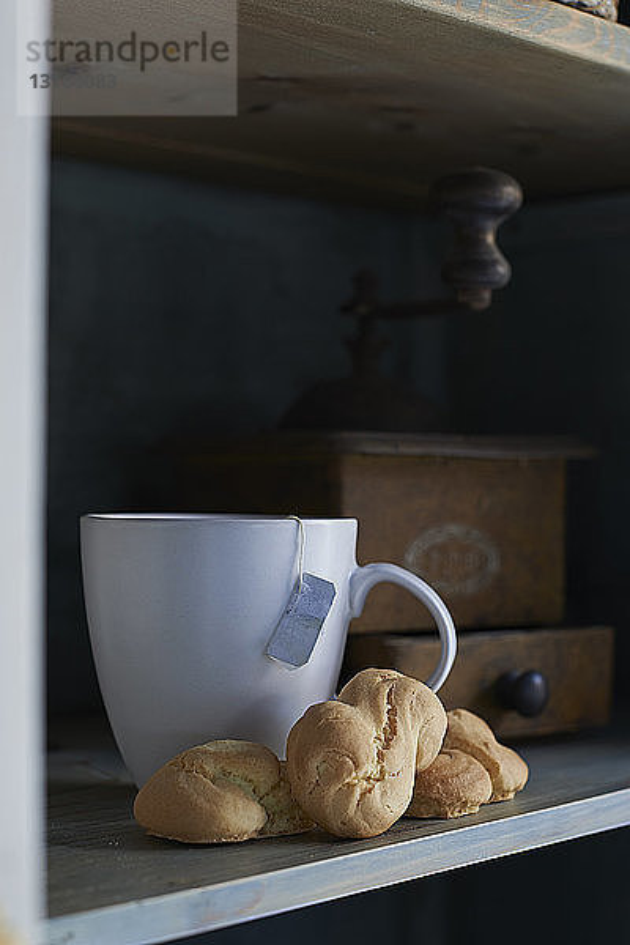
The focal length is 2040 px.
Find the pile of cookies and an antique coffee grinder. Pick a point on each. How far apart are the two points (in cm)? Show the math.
Pile of cookies: pixel (336, 770), depth ≈ 65.0 cm
Antique coffee grinder: pixel (437, 504), depth ≈ 83.7 cm
Offset across the image ≈ 9.2 cm
Depth offset = 83.7 − 65.0 = 18.7 cm
Total distance = √(offset across the image² + depth offset²) = √(9.2² + 18.7²) = 20.8 cm
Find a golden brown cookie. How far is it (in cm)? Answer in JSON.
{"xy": [219, 796], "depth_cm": 65.3}
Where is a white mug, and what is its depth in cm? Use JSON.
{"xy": [219, 624], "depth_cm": 69.3}
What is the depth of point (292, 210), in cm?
99.7
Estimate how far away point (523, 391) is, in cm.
99.9
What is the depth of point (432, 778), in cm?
68.7
